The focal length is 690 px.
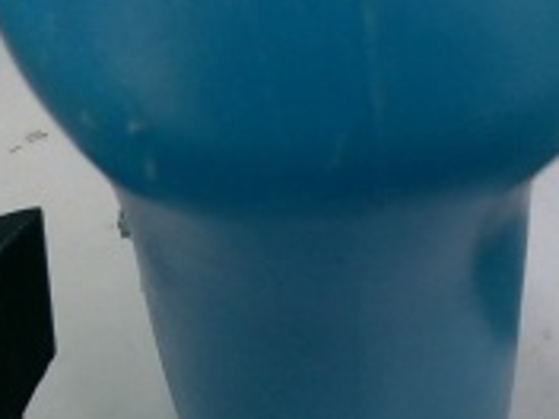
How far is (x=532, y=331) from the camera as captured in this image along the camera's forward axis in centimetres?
19.1

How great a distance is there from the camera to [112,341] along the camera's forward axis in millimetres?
201

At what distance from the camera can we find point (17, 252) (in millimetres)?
87

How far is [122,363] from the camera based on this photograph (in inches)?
7.66

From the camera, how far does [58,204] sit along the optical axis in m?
0.242

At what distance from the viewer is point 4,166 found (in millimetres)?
260

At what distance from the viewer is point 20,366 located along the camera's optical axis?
8.7 centimetres

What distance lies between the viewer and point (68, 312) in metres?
0.209

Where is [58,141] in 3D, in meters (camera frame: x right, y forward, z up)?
(-0.087, 0.267, 0.027)

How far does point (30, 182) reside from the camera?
25.2 cm
